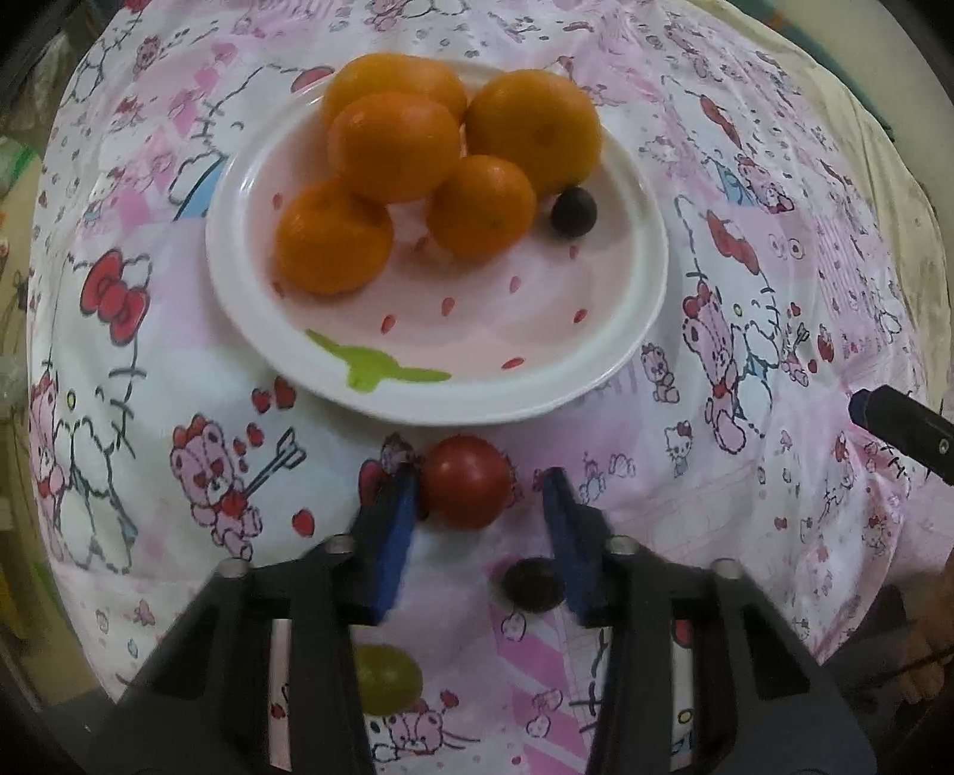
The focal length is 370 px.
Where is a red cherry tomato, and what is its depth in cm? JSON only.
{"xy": [468, 489], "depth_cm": 10.7}
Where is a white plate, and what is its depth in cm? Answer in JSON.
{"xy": [632, 334], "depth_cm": 13.1}
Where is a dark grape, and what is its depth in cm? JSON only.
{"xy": [574, 210], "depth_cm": 14.9}
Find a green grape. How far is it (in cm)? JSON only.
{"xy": [385, 680], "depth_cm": 8.7}
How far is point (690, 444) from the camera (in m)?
0.14
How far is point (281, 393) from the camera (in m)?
0.11
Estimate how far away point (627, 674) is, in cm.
4.2
